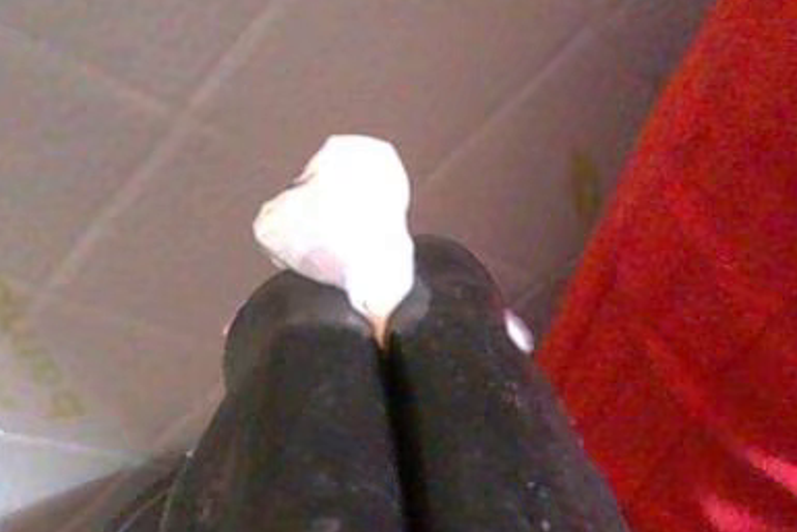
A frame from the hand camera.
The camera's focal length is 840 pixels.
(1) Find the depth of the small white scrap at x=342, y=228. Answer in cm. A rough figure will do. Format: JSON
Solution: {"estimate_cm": 8}
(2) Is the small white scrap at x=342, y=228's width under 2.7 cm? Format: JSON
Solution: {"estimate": true}
